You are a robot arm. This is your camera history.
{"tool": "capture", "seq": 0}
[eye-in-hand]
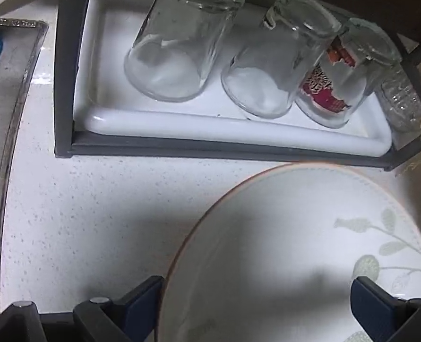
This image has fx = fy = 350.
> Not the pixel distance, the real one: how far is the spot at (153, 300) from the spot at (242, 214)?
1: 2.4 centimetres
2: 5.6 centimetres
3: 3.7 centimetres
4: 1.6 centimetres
2
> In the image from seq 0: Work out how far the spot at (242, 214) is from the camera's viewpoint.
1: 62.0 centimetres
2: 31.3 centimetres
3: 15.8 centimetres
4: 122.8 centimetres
3
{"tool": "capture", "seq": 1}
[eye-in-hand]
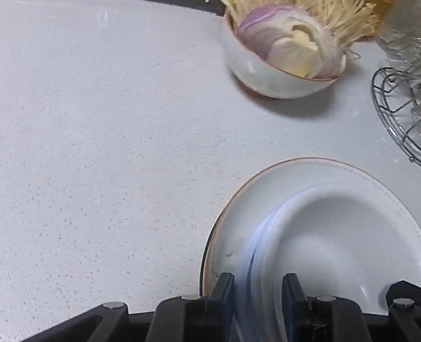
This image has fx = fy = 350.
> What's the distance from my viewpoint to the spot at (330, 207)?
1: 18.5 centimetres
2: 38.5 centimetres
1
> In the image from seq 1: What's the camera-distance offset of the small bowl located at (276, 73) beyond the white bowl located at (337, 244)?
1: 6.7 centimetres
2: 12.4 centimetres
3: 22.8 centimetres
1
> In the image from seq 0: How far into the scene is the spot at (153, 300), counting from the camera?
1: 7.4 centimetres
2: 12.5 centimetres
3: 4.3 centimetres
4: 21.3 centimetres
2
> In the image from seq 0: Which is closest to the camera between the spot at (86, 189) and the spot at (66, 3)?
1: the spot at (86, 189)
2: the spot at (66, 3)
2
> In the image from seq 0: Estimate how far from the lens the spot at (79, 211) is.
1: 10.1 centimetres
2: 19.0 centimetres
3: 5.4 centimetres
2
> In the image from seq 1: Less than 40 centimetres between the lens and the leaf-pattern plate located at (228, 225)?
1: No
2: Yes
2
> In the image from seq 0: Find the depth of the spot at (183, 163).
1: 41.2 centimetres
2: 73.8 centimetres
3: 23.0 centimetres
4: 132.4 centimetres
3
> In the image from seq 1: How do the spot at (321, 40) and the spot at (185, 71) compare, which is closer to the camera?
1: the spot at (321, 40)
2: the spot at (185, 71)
1
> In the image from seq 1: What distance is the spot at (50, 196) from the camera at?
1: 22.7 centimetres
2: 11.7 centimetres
1
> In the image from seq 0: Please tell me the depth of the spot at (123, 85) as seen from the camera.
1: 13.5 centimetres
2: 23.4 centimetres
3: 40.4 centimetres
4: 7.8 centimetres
2
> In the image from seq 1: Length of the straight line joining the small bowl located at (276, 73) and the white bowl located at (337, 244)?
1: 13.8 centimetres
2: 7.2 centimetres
1
